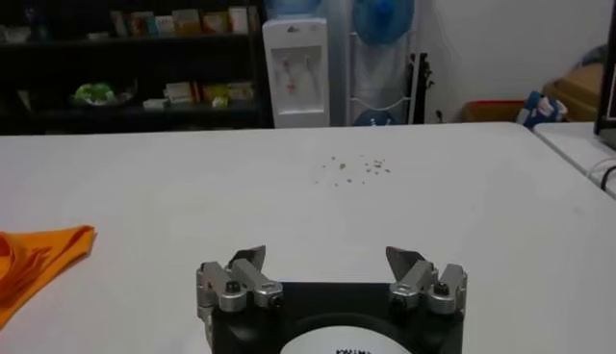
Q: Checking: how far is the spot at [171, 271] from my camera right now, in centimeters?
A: Close to 33.7 centimeters.
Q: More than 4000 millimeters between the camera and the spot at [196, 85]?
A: Nope
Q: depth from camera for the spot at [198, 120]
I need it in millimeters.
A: Approximately 2055 millimeters.
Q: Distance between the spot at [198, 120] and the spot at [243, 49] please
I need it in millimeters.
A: Estimated: 552 millimeters.
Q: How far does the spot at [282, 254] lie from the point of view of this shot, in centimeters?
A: Maybe 34.8 centimeters.
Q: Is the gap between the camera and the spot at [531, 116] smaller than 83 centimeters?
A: Nope
